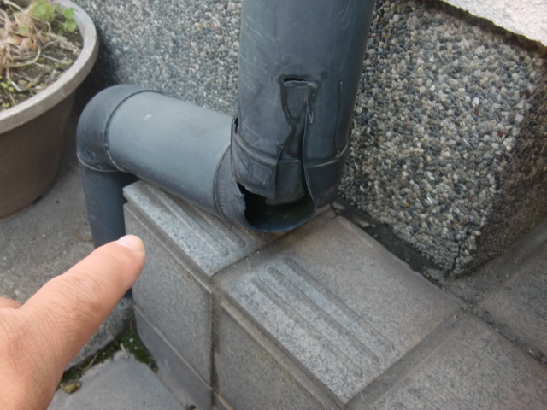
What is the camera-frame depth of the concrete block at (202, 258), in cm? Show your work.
Opposite edges: (277, 234), (207, 383)
Physical size across the line of sight ≈ 18.5 cm
Apparent size = √((277 − 207)² + (383 − 234)²) = 165 px
Focal length ≈ 600 px
Distance from the camera = focal length × physical size / apparent size = 600 × 18.5 / 165 = 67.3 cm
